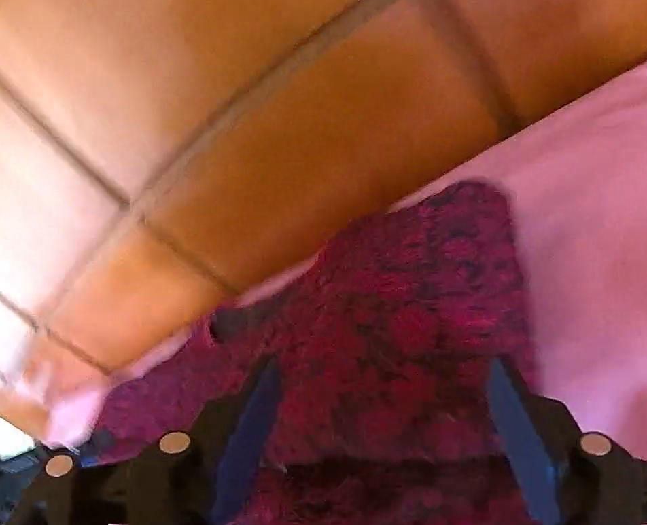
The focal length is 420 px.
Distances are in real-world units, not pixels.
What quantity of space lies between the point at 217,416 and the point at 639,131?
0.270 m

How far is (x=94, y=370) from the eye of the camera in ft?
2.324

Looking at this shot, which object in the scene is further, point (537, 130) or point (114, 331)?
point (114, 331)

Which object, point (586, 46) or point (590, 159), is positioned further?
point (586, 46)

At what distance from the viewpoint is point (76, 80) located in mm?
348

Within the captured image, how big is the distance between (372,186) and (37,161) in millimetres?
403

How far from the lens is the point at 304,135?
39.0cm

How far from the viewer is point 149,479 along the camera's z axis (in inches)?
2.60

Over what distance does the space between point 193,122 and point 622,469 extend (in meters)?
0.417

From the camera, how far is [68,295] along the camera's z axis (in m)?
0.575

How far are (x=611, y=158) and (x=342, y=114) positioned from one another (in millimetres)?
242

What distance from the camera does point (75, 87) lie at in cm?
35.3

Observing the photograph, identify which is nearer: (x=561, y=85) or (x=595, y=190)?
(x=595, y=190)

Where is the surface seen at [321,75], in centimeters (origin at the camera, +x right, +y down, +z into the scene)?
(-0.6, -16.6, 34.8)

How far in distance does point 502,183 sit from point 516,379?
0.204m

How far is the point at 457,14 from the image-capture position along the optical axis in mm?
300

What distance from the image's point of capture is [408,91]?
0.352 meters

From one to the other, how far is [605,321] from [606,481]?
0.380ft

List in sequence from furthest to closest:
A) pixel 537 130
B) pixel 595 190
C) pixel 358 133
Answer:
1. pixel 358 133
2. pixel 537 130
3. pixel 595 190

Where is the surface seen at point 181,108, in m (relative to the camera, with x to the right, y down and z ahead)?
(-0.143, -0.149, 0.376)

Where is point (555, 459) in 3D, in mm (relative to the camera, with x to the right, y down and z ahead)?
(43, 38, 65)

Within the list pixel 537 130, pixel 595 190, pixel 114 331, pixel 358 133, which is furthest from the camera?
pixel 114 331

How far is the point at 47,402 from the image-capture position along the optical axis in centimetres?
81.7
